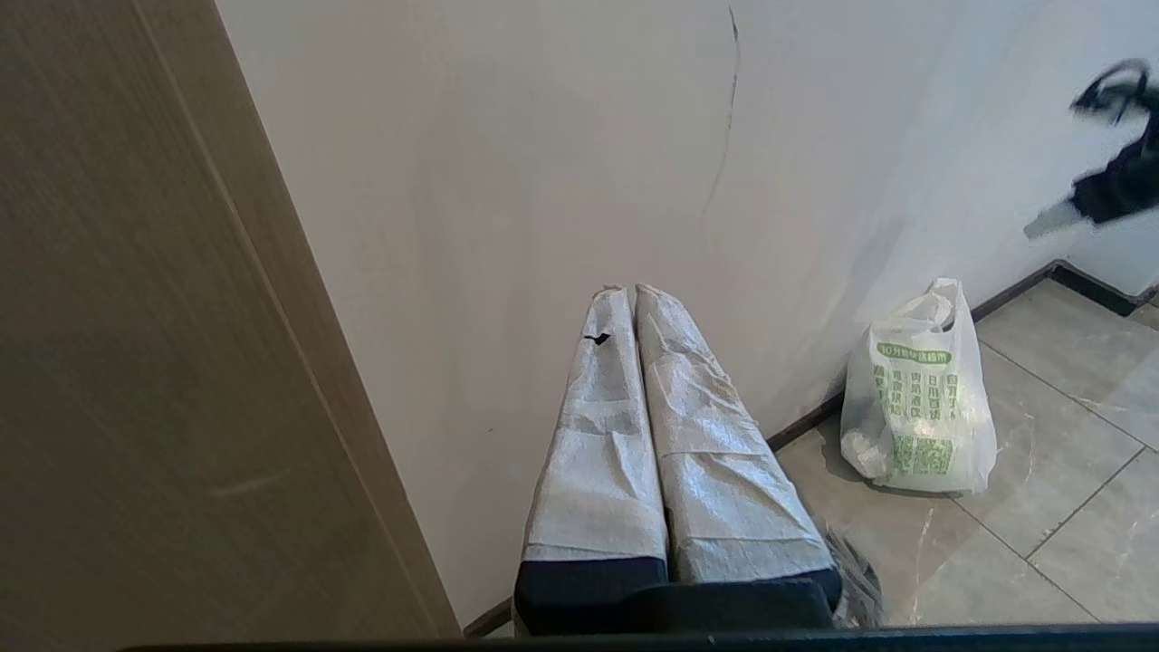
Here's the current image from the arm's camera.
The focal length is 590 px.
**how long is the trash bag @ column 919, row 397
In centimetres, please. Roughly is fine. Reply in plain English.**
Based on the photo, the length of the trash bag @ column 919, row 397 is estimated at 33 cm.

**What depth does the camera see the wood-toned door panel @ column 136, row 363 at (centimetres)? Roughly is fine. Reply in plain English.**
The distance between the lens and the wood-toned door panel @ column 136, row 363 is 18 cm.

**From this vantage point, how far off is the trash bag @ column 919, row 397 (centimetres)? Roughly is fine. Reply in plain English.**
From the viewpoint of this photo, the trash bag @ column 919, row 397 is 97 cm away.

